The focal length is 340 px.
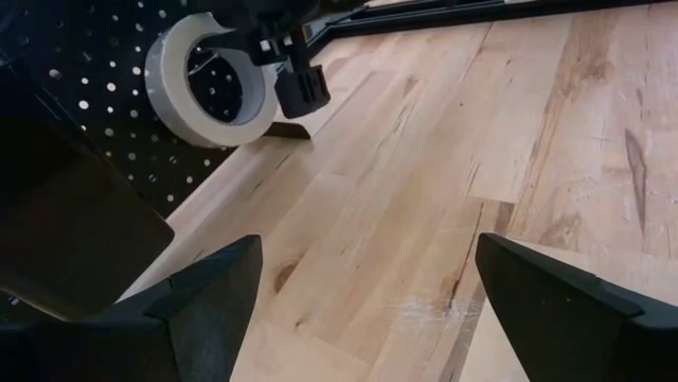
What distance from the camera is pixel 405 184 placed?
0.29 m

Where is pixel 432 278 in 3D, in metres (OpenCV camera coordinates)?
(0.058, 0.053, 0.218)

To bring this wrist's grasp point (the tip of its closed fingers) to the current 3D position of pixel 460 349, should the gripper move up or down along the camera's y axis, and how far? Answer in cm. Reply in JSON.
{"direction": "down", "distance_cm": 6.4}

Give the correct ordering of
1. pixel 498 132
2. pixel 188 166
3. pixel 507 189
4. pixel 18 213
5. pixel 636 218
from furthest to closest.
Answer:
1. pixel 188 166
2. pixel 498 132
3. pixel 507 189
4. pixel 636 218
5. pixel 18 213

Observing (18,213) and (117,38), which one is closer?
(18,213)

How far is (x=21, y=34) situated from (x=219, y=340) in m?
0.28

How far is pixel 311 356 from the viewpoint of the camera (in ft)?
0.68

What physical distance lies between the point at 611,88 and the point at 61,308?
434 millimetres

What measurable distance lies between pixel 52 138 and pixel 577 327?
0.761 ft

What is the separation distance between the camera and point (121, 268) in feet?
0.70

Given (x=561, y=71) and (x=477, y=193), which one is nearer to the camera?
(x=477, y=193)

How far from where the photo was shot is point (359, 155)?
336 mm

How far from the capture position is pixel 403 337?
197 mm

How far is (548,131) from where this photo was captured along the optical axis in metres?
0.28

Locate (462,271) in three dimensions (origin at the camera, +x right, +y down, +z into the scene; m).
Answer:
(0.076, 0.048, 0.215)

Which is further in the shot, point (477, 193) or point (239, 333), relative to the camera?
point (477, 193)

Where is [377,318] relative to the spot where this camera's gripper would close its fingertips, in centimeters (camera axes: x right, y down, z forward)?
(1.2, 5.7, 10.1)

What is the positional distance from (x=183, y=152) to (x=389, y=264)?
22.3cm

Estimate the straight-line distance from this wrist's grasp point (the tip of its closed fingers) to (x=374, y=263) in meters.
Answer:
0.14

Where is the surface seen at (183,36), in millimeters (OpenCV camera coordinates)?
(-127, -127, 274)

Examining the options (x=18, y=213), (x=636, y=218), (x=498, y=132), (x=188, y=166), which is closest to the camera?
(x=18, y=213)

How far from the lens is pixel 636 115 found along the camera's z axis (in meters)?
0.26

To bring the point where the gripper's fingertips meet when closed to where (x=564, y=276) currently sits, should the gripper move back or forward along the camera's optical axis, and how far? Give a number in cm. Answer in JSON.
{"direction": "back", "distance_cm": 3.3}

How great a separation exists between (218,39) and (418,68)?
24.8 centimetres

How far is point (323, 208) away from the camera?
29.7 centimetres

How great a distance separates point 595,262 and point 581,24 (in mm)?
324

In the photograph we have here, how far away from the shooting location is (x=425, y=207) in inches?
10.34
